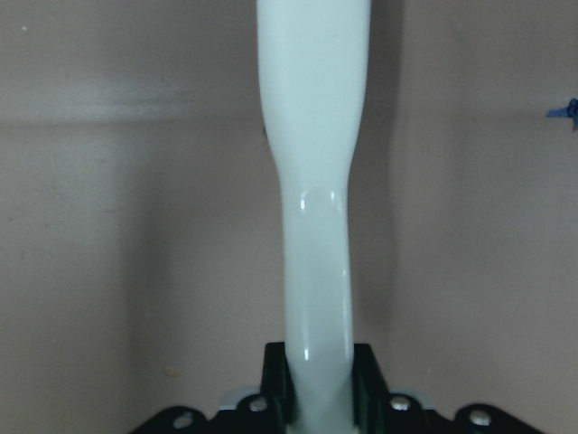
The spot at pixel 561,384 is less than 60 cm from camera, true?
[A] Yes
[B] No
[A] Yes
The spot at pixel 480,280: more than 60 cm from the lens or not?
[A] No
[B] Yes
[A] No
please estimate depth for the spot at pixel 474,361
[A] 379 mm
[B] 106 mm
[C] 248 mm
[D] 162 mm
[C] 248 mm
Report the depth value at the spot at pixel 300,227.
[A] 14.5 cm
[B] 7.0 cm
[A] 14.5 cm
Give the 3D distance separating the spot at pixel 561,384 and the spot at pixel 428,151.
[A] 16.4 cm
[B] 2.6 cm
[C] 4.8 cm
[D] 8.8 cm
[A] 16.4 cm
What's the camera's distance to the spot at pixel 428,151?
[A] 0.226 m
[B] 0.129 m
[A] 0.226 m
